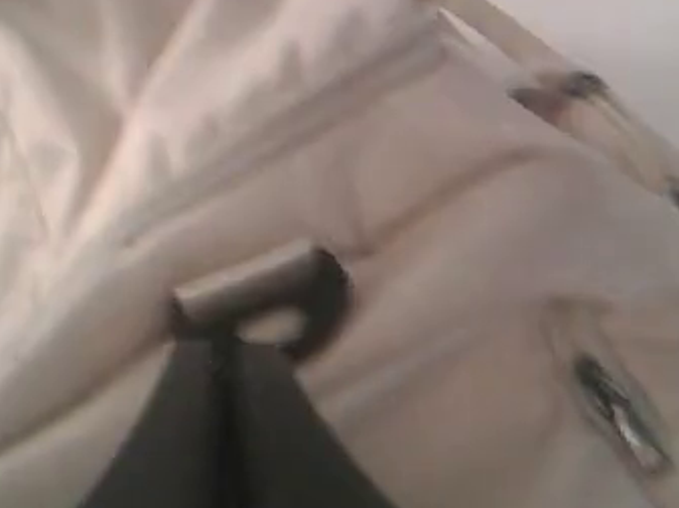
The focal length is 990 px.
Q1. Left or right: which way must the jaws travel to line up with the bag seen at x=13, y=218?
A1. Pretty sure it's left.

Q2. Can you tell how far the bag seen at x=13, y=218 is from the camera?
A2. That's 15.9 inches.

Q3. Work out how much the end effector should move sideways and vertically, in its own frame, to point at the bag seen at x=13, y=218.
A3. It's 3.1 inches left and 3.6 inches down in the gripper's frame.

